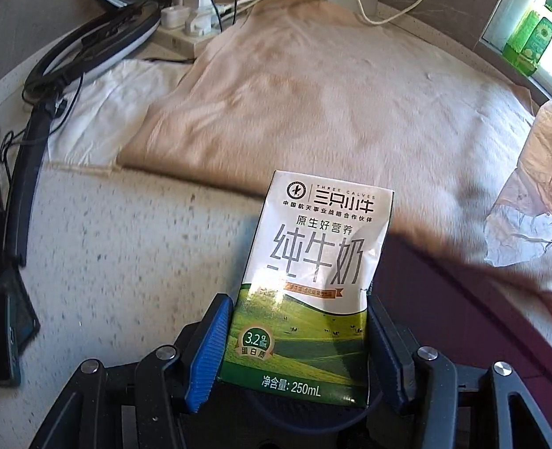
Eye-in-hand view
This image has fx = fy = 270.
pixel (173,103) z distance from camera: 0.219 m
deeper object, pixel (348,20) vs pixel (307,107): pixel (348,20)
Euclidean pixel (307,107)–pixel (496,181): 0.210 m
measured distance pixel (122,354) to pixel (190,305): 0.058 m
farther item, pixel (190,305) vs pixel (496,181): pixel (496,181)
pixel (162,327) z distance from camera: 0.150 m
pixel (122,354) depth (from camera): 0.137 m
